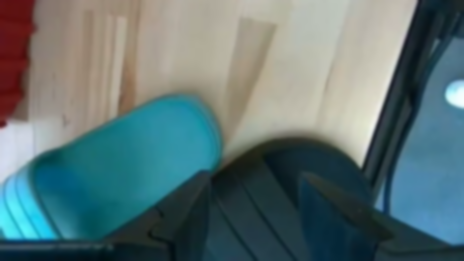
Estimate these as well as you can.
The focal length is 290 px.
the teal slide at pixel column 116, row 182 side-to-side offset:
left: 115 millimeters
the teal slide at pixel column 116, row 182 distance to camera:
256 millimeters
